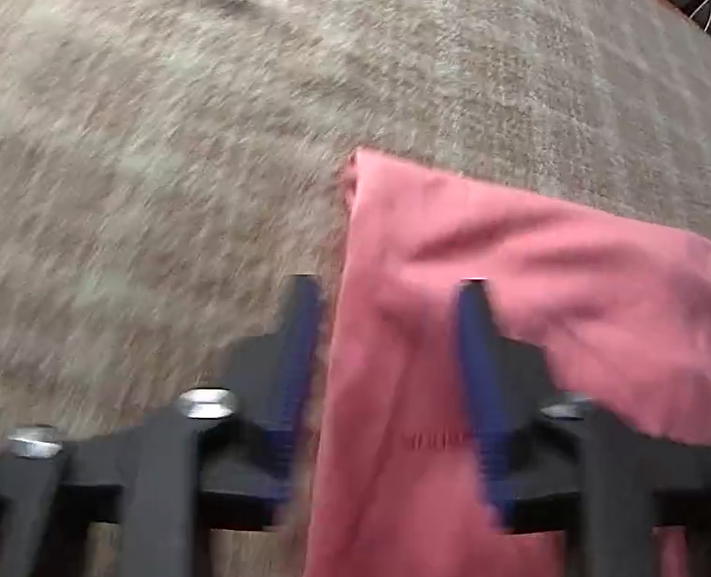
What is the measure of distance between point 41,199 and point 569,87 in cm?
21.3

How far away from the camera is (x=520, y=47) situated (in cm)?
22.5

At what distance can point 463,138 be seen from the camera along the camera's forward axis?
0.618 ft

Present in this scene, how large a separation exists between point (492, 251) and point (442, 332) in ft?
0.114

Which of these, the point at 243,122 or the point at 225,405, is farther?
the point at 243,122

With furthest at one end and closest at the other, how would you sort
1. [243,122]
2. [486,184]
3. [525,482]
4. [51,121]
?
[486,184]
[243,122]
[51,121]
[525,482]

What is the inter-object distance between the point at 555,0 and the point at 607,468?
0.266m

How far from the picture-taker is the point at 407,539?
13.4 cm

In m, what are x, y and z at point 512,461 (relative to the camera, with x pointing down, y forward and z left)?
(0.026, 0.078, -0.022)

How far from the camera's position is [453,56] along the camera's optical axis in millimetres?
201

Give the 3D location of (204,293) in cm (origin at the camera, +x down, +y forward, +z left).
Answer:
(0.2, 13.0, 3.5)

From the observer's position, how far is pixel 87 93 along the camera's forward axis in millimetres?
131

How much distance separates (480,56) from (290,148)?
10.1 centimetres

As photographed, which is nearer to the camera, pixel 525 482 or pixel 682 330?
pixel 525 482

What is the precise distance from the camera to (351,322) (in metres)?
0.146

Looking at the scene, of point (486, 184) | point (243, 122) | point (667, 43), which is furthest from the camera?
point (667, 43)

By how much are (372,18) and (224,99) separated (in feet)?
0.239

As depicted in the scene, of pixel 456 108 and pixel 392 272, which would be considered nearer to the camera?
pixel 392 272

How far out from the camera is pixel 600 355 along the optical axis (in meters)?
0.173

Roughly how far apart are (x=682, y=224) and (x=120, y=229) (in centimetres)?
23.6

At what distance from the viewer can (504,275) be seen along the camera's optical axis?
0.170 meters

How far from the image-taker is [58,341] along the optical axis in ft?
0.363

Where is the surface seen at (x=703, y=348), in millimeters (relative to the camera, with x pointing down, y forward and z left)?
(31, 196, -133)
